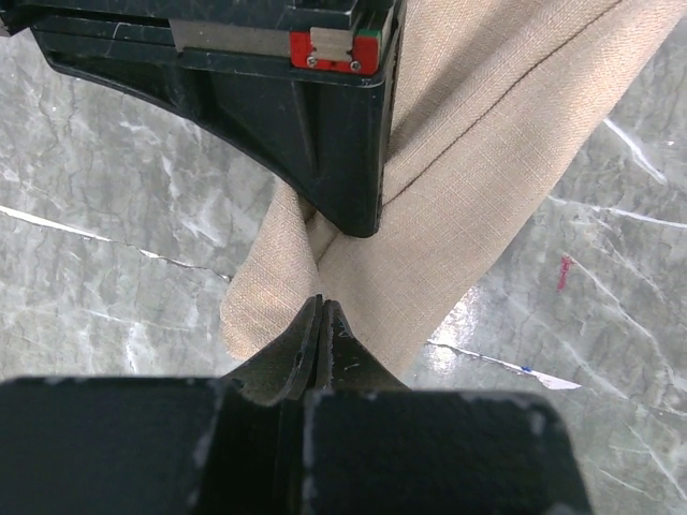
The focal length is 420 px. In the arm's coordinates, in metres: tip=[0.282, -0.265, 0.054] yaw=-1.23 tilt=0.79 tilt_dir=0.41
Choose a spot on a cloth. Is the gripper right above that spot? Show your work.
Cloth: pixel (509, 81)
Spot straight below the gripper: (334, 294)
Gap right in the image: about 0.069 m
Gap up in the image: about 0.087 m
Image right, in the arm's axes = (cos(yaw), sin(yaw)) = (cos(-1.23), sin(-1.23)) = (0.334, -0.942)
Image up, in the arm's axes = (-sin(yaw), cos(yaw)) = (0.942, 0.334)
Move = gap right * image right + gap up * image up = 0.069 * (0.334, -0.942) + 0.087 * (0.942, 0.334) = (0.105, -0.036) m
Target = tip + move = (0.282, -0.265) + (0.105, -0.036) = (0.387, -0.301) m
Distance to move = sqrt(0.105^2 + (-0.036)^2) = 0.111 m
Lined up (within 0.02 m)? 0.111 >= 0.02, so no
